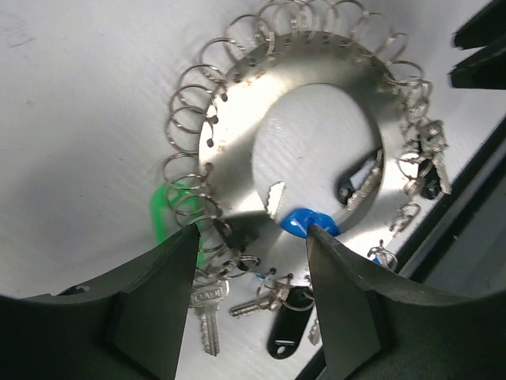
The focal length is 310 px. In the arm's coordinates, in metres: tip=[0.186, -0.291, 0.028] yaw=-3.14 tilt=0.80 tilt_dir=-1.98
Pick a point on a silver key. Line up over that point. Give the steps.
Silver key: at (206, 298)
Spot straight below the gripper: (243, 225)
Error right in the picture: about -0.019 m
Error up in the picture: about -0.039 m
Picture right, in the arm's axes = (cos(yaw), sin(yaw)) = (cos(-3.14), sin(-3.14)) = (-1.000, -0.002)
Picture up, in the arm's axes = (-sin(yaw), cos(yaw)) = (0.002, -1.000)
Move = error right * picture right + error up * picture up = -0.019 * (-1.000, -0.002) + (-0.039) * (0.002, -1.000) = (0.019, 0.039) m
Goal = tip + move = (0.186, -0.291) + (0.019, 0.039) = (0.205, -0.252) m
Length of the move = sqrt(0.019^2 + 0.039^2) = 0.043 m
Lined up before moving (within 0.02 m)? 0.043 >= 0.02, so no
